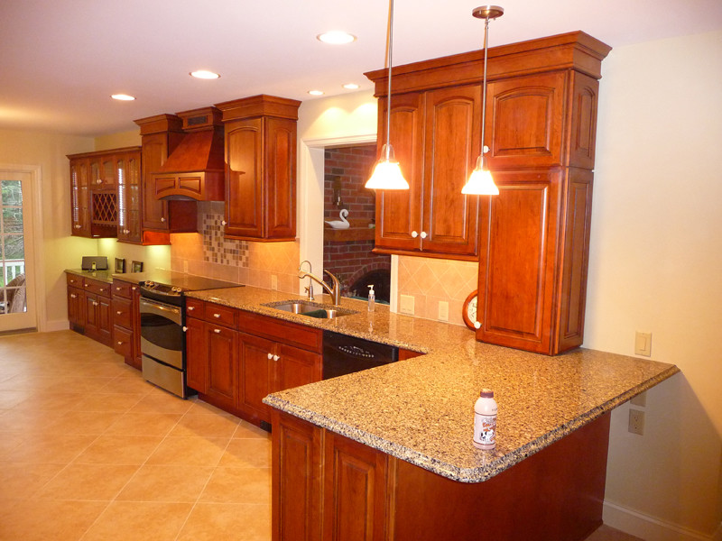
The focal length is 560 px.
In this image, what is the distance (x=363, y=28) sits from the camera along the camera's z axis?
2533 millimetres

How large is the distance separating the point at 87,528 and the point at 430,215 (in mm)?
2410

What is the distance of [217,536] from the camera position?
110 inches

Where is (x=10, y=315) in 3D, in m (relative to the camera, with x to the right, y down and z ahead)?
(-4.20, 0.53, 6.72)

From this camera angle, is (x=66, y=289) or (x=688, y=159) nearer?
(x=688, y=159)

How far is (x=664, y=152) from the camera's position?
2.62m

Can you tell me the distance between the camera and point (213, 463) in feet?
11.6

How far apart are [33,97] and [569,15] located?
4008 millimetres

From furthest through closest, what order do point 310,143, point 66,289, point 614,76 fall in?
point 66,289, point 310,143, point 614,76

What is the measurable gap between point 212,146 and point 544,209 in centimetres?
300

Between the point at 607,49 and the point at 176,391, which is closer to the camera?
the point at 607,49

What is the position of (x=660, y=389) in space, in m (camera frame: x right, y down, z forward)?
(1.44, 0.57, 2.70)

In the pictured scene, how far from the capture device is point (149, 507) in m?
3.05

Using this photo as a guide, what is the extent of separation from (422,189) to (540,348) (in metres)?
1.07

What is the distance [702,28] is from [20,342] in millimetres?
6954

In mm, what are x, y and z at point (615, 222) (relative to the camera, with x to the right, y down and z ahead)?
(1264, -240, 2795)

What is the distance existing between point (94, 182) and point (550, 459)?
5805 millimetres

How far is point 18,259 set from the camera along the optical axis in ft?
22.2

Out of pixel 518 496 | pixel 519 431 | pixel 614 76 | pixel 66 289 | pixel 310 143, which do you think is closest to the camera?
pixel 519 431

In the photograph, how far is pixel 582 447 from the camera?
2.66 metres

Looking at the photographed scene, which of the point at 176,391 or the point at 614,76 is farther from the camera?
the point at 176,391

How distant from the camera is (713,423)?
2568mm

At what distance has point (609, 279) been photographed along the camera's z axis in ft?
9.28
